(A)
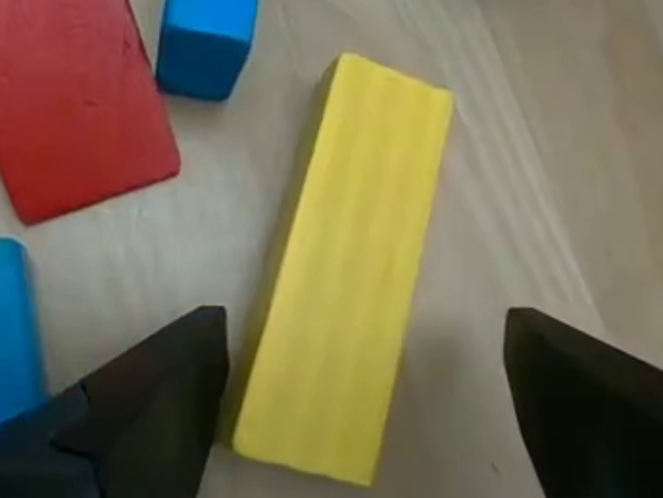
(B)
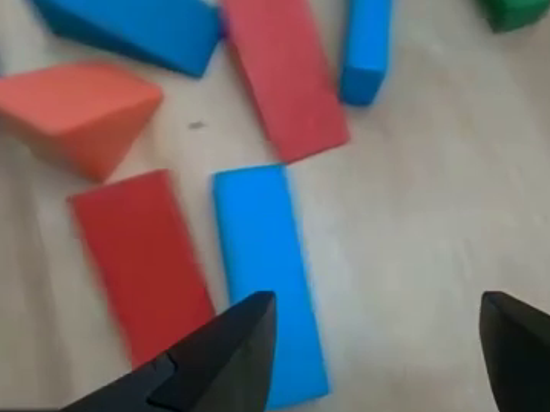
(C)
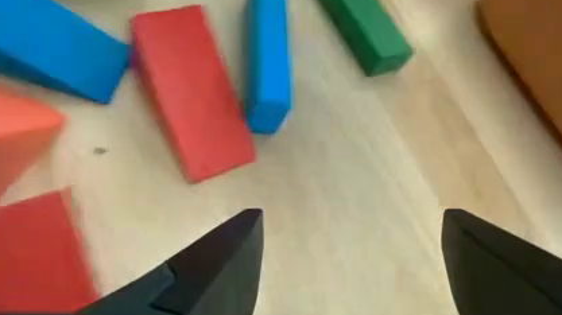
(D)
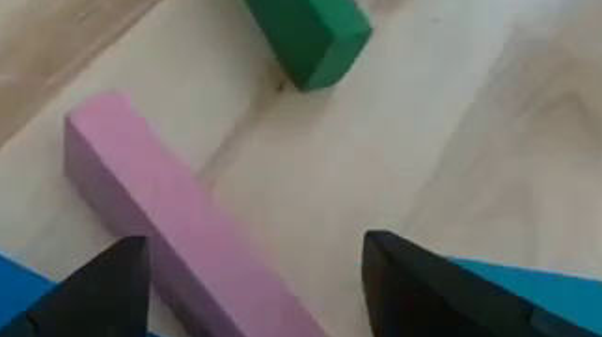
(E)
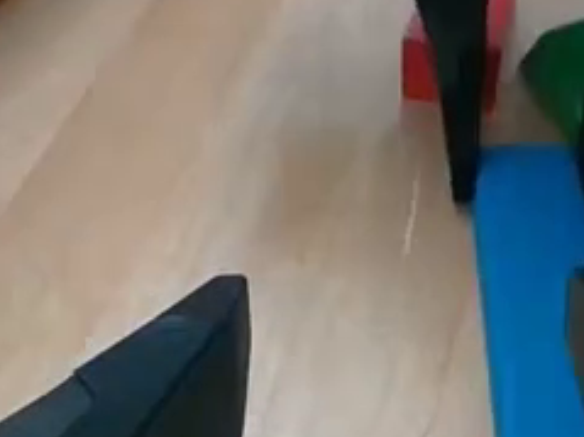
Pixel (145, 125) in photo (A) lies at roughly 96 millimetres from the camera.
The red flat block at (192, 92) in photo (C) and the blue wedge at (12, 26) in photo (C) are 63 millimetres apart.
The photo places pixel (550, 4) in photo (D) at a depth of 231 millimetres.
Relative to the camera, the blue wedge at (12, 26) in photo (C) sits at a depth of 154 millimetres.
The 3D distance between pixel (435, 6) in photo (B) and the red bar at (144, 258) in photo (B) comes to 153 millimetres.
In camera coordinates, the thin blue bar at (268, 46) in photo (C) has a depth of 176 millimetres.
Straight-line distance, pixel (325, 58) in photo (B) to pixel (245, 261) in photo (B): 78 millimetres.
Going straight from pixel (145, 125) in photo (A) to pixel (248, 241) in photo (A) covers 25 millimetres.
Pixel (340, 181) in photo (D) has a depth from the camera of 166 millimetres.
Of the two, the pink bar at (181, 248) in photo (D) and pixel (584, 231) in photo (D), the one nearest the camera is the pink bar at (181, 248) in photo (D).
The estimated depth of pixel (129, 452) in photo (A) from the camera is 66 millimetres.
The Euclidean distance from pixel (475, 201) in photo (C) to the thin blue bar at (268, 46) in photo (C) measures 120 millimetres.
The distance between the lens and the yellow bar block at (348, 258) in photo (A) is 96 millimetres.
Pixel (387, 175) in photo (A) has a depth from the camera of 100 millimetres.
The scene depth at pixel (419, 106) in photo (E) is 251 millimetres.
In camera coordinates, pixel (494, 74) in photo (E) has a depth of 235 millimetres.
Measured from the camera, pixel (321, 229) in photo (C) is 173 millimetres away.
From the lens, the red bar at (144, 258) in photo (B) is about 154 millimetres away.
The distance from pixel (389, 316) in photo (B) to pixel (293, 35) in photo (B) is 103 millimetres.
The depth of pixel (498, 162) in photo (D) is 187 millimetres.
